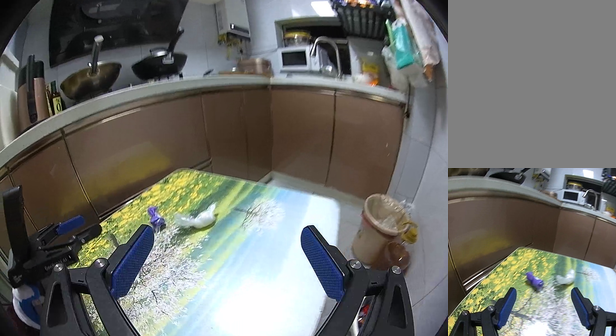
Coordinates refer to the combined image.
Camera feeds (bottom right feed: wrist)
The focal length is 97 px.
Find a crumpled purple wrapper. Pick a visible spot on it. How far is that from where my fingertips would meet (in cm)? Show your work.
Where the fingertips would meet: at (543, 288), depth ~ 13.1 cm
Crumpled purple wrapper: at (534, 279), depth ~ 29.7 cm
Ahead = object depth - fingertip depth = 29.7 - 13.1 = 16.6 cm
Right of the fingertips ~ -2.9 cm
Down from the fingertips ~ 1.8 cm
Total distance = sqrt(ahead**2 + right**2 + down**2) = sqrt(16.6**2 + (-2.9)**2 + 1.8**2) = 16.9 cm
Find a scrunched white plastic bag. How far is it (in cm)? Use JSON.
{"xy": [566, 278], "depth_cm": 32.5}
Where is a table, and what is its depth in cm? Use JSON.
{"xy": [605, 276], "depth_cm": 40.8}
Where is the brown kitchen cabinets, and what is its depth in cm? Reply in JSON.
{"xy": [498, 224], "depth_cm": 37.3}
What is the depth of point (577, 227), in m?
1.083
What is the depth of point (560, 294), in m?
0.292
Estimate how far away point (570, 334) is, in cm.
18.0
